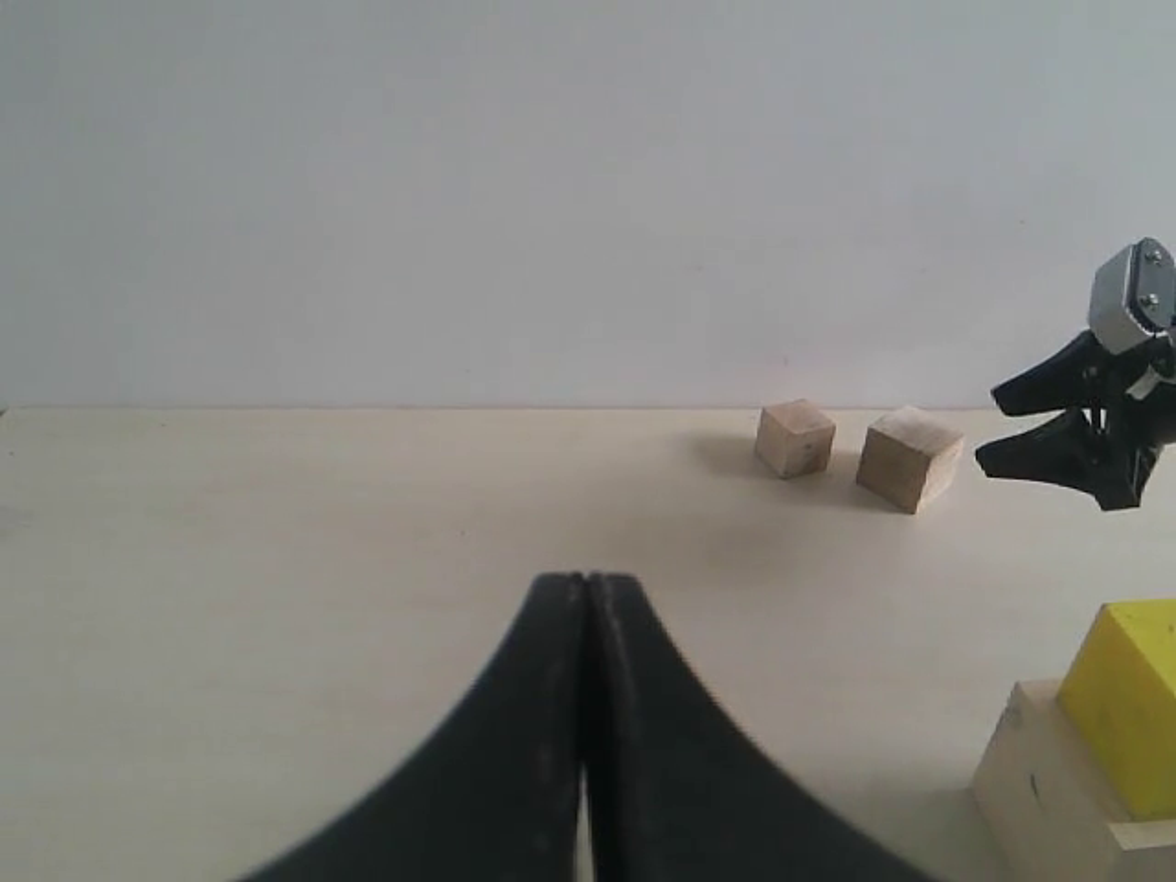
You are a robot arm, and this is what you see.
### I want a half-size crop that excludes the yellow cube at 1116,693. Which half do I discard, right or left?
right

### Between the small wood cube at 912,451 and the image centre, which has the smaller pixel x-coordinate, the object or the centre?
the centre

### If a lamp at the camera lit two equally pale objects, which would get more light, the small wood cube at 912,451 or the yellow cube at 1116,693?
the yellow cube

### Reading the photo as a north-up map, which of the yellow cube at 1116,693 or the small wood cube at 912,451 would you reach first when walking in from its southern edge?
the yellow cube

